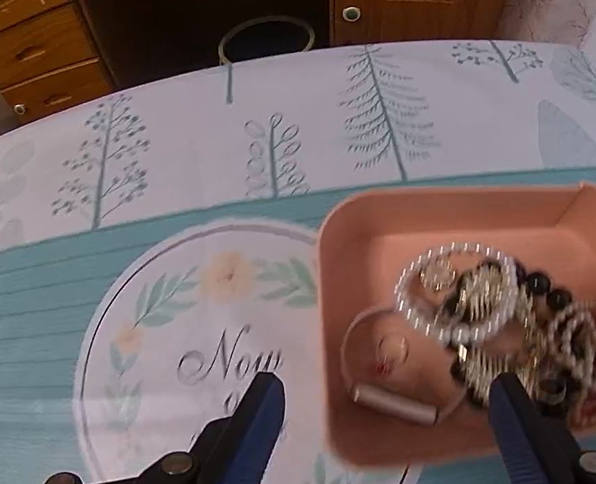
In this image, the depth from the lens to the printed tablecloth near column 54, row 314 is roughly 9.6in.
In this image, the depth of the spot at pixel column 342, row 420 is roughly 6.8in.
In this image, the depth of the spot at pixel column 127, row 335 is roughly 9.2in.
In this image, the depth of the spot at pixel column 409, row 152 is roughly 10.6in.
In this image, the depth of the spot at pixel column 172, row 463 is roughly 3.1in.
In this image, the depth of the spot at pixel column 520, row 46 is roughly 12.4in.
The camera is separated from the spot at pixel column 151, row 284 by 9.7in.
